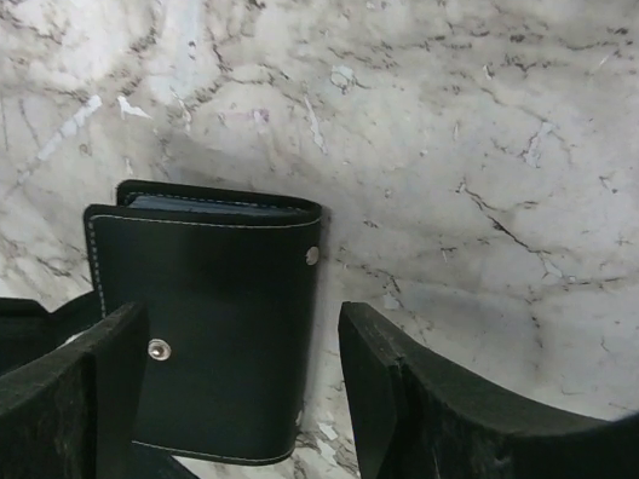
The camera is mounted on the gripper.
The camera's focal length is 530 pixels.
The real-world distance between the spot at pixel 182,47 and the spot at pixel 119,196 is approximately 2 in.
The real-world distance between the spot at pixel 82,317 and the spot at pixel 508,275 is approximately 6 in.
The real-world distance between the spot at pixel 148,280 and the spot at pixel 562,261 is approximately 5 in.
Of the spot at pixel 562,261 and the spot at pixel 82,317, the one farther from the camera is the spot at pixel 82,317.
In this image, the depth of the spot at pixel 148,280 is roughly 7 in.
